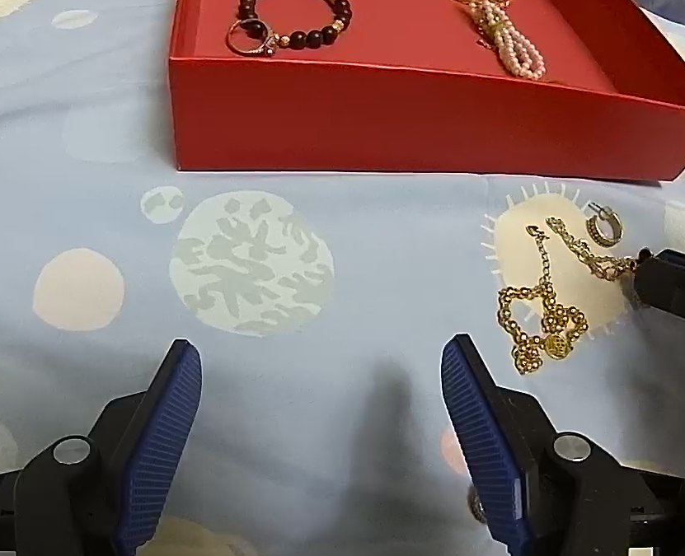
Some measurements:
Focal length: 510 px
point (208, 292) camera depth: 151 millimetres
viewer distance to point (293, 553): 119 millimetres
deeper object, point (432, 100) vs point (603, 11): point (603, 11)
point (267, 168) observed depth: 176 millimetres
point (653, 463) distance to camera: 152 millimetres
